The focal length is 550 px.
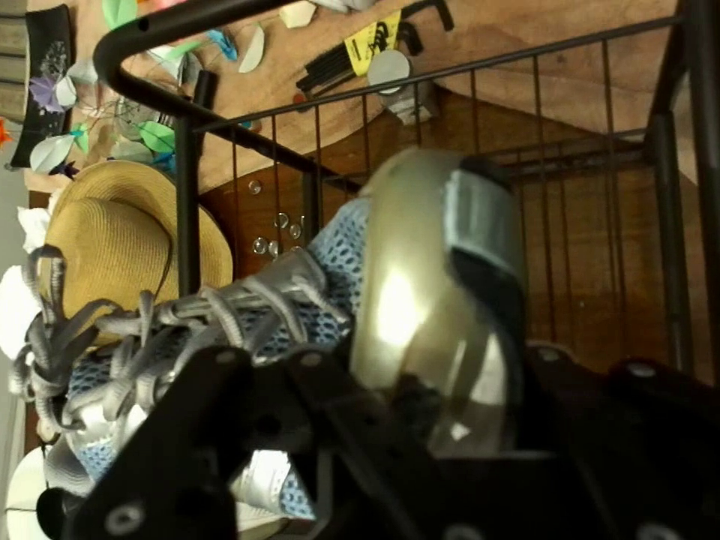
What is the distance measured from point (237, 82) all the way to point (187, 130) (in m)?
0.391

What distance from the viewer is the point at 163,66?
2.375ft

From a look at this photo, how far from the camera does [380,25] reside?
61.8 cm

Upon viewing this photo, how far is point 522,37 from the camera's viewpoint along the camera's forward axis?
0.569 metres

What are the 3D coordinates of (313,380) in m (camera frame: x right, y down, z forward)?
(-0.010, 0.023, 0.116)

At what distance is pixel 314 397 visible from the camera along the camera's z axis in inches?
4.29

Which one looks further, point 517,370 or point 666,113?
point 666,113

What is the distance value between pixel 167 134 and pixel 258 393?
660mm

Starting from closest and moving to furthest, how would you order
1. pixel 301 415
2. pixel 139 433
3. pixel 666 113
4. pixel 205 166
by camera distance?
pixel 139 433 → pixel 301 415 → pixel 666 113 → pixel 205 166

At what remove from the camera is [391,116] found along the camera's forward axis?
62.9 cm

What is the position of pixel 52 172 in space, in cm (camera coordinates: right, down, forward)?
(-41.9, -13.4, 72.4)

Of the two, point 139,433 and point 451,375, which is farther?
point 451,375

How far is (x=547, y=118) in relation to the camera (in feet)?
1.820

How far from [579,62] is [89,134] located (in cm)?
62.7

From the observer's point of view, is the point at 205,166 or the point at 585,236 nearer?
the point at 585,236

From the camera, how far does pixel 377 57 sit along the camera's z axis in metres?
0.529

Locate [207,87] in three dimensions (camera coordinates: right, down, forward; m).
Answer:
(-0.201, -0.240, 0.711)

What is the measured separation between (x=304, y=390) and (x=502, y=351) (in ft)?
0.151

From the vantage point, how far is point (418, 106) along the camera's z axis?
0.551 meters

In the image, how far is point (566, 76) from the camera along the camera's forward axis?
1.790 feet

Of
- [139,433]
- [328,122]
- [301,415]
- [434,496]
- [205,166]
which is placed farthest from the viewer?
[205,166]

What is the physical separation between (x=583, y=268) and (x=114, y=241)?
526 mm

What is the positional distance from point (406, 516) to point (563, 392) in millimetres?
55
